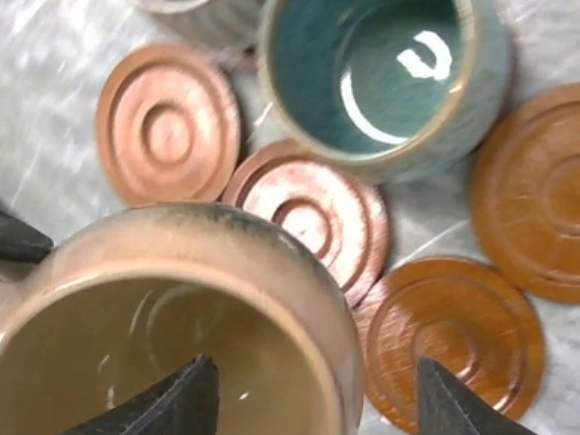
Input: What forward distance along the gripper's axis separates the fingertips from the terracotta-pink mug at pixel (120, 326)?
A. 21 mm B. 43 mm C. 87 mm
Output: A.
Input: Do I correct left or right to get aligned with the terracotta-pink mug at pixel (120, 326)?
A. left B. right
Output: A.
